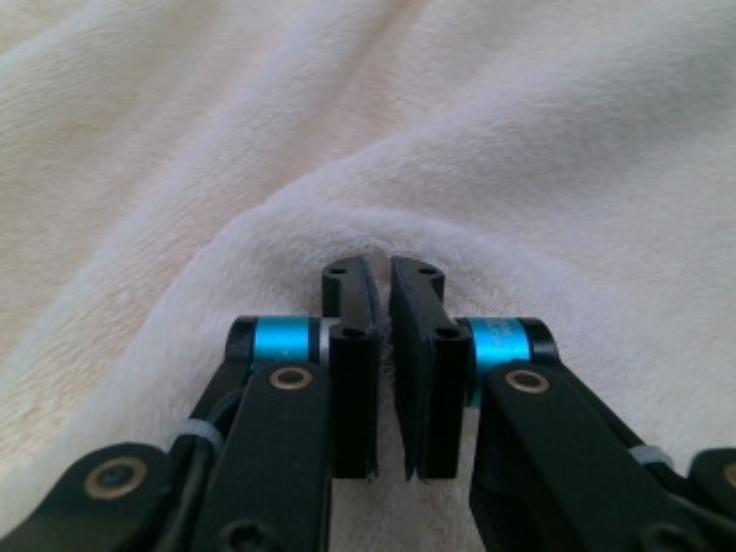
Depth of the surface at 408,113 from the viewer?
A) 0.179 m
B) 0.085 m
A
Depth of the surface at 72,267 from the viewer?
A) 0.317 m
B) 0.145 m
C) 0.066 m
B
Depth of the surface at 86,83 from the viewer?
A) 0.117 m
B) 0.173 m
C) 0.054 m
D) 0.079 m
B
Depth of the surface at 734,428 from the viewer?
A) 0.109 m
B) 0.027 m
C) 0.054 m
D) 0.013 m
A
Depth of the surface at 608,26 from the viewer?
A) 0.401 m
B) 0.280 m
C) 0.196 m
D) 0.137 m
C
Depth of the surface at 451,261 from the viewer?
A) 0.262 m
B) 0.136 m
B
